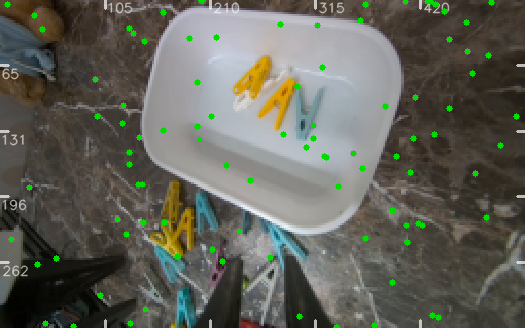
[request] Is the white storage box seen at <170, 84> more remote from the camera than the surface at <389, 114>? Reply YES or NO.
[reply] YES
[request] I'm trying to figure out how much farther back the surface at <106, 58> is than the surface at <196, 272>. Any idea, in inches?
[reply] 2.6 inches
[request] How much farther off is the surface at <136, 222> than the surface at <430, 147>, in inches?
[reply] 5.4 inches
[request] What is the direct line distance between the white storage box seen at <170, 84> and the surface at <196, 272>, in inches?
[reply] 9.7 inches
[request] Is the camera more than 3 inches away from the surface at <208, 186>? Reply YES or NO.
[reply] YES
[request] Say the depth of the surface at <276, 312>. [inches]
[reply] 9.0 inches
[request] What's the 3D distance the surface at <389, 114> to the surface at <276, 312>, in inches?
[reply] 9.4 inches
